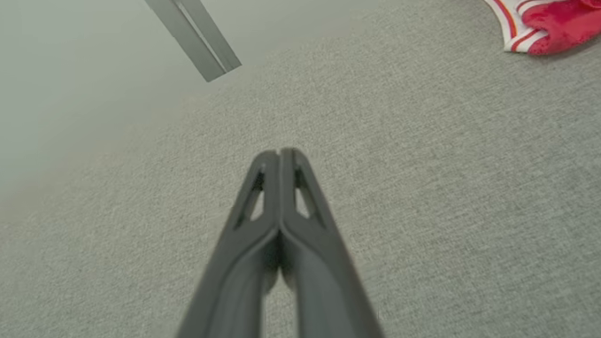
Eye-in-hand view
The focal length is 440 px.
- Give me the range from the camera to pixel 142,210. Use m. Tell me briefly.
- The camera is separated from pixel 142,210 by 0.340 m.
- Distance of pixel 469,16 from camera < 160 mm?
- no
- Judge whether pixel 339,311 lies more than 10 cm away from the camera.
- no
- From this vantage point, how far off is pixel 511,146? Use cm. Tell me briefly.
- The range from the camera to pixel 511,146 is 22.9 cm.
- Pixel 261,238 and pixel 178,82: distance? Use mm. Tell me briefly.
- A straight line from pixel 261,238 to pixel 178,82 would be 781 mm long.
